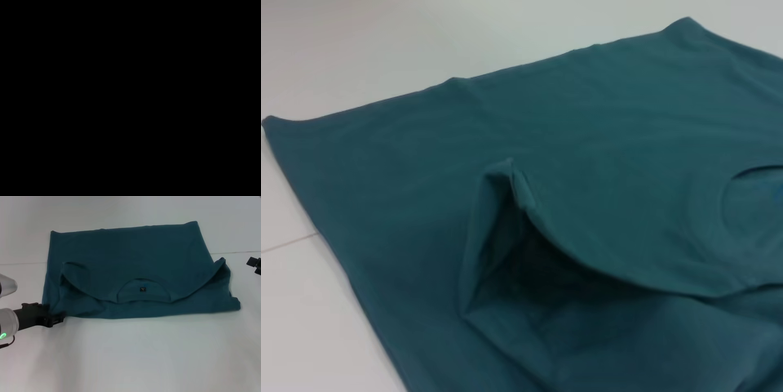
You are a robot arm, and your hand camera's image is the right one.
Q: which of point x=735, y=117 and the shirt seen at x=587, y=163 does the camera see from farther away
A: point x=735, y=117
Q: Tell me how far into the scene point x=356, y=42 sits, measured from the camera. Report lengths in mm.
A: 599 mm
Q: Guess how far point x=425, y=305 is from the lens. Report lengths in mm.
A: 279 mm
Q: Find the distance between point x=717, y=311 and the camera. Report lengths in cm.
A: 27.3 cm
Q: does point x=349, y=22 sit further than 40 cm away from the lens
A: yes
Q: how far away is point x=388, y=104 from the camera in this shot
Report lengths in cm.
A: 47.4 cm
